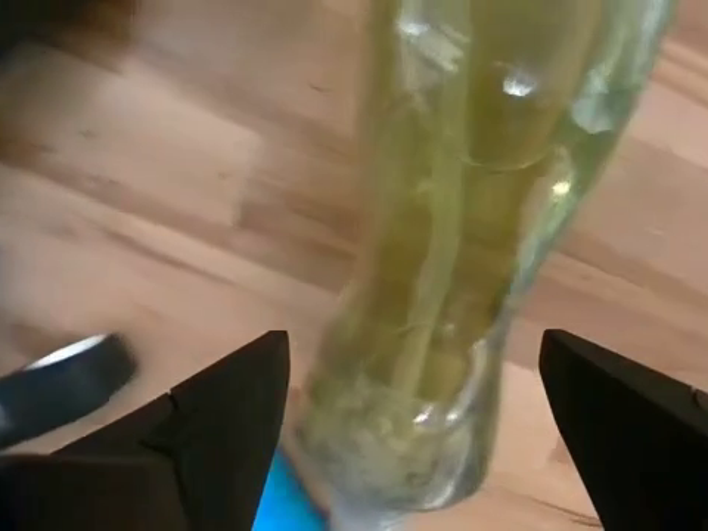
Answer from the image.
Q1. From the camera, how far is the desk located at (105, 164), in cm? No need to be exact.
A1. 17 centimetres

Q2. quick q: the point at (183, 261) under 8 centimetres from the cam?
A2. No

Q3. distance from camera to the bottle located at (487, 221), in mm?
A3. 152 millimetres

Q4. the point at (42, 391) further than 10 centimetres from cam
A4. Yes

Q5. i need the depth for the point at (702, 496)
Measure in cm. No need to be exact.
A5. 6 centimetres

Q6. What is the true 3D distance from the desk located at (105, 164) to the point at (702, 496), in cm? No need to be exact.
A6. 18 centimetres

